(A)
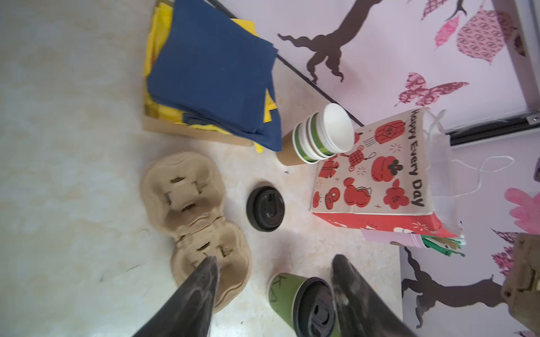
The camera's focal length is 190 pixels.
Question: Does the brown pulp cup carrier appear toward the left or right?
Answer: left

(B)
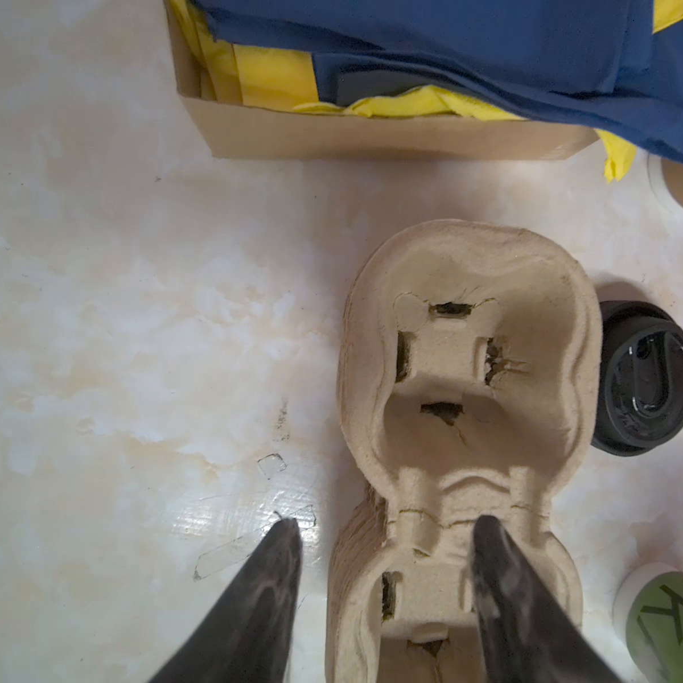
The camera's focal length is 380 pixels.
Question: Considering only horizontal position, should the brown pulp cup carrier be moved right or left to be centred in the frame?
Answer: left

